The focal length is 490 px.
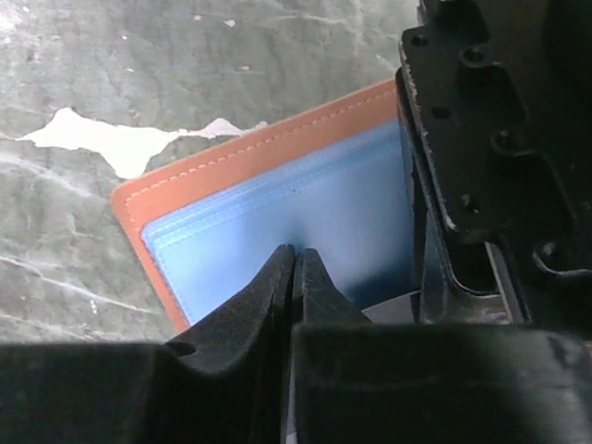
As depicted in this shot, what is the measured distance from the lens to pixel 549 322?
6.2 centimetres

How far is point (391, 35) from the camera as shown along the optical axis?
0.492 ft

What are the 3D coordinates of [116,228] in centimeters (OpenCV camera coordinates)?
(-5.4, 0.2, 15.2)

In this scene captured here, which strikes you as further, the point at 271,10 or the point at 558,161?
the point at 271,10

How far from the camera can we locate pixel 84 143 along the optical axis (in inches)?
5.69

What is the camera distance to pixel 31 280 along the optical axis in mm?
152

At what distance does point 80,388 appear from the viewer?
0.033 m

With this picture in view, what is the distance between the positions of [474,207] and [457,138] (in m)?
0.014

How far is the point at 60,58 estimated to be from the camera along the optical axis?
0.453 feet

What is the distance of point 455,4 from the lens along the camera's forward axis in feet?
0.308

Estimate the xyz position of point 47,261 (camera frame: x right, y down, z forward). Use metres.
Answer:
(-0.075, 0.012, 0.151)

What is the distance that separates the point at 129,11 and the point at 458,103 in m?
0.100

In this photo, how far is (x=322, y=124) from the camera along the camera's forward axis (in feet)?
0.484

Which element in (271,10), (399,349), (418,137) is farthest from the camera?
(271,10)

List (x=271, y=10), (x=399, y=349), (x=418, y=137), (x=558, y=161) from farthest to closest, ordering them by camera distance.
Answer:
1. (x=271, y=10)
2. (x=418, y=137)
3. (x=558, y=161)
4. (x=399, y=349)

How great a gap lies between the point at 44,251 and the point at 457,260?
12.3 cm

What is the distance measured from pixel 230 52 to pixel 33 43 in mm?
54

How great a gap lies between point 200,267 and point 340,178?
0.165 feet

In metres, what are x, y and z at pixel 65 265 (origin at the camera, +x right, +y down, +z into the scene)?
(-0.070, 0.013, 0.152)

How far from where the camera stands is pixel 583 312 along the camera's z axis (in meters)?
0.061

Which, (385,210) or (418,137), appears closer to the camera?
(418,137)

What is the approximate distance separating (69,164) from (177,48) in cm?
4.6

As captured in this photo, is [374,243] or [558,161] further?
[374,243]
